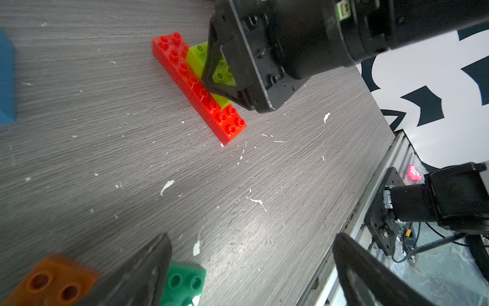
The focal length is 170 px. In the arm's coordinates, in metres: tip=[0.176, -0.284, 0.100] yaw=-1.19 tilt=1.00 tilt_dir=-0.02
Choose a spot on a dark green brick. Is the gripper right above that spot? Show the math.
Dark green brick: at (185, 280)
Spot straight below the gripper: (201, 237)
Gap right in the image ≈ -0.015 m
Gap up in the image ≈ -0.026 m
Image right, in the arm's axes = (cos(yaw), sin(yaw)) = (cos(-1.19), sin(-1.19)) = (0.372, -0.928)
Image up, in the arm's axes = (-sin(yaw), cos(yaw)) = (0.928, 0.372)
Move = gap right * image right + gap up * image up = -0.015 * (0.372, -0.928) + (-0.026) * (0.928, 0.372) = (-0.030, 0.004) m
New position = tip + move = (0.176, -0.284) + (-0.030, 0.004) = (0.146, -0.280) m
Length of the move = sqrt((-0.030)^2 + 0.004^2) = 0.030 m
Lined up (within 0.02 m)? 0.030 >= 0.02, so no
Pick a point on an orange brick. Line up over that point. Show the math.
Orange brick: at (52, 280)
Spot straight below the gripper: (201, 237)
Gap right in the image ≈ -0.090 m
Gap up in the image ≈ -0.018 m
Image right, in the arm's axes = (cos(yaw), sin(yaw)) = (cos(-1.19), sin(-1.19)) = (0.372, -0.928)
Image up, in the arm's axes = (-sin(yaw), cos(yaw)) = (0.928, 0.372)
Move = gap right * image right + gap up * image up = -0.090 * (0.372, -0.928) + (-0.018) * (0.928, 0.372) = (-0.050, 0.077) m
New position = tip + move = (0.176, -0.284) + (-0.050, 0.077) = (0.126, -0.207) m
Length of the move = sqrt((-0.050)^2 + 0.077^2) = 0.092 m
Lined up before the move (within 0.02 m)? 0.092 >= 0.02, so no
